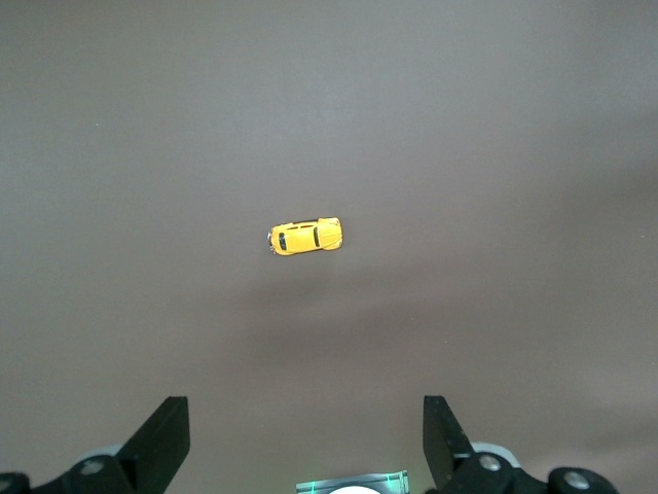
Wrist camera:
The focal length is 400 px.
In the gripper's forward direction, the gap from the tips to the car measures forty-three centimetres.
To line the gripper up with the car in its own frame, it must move five centimetres up.
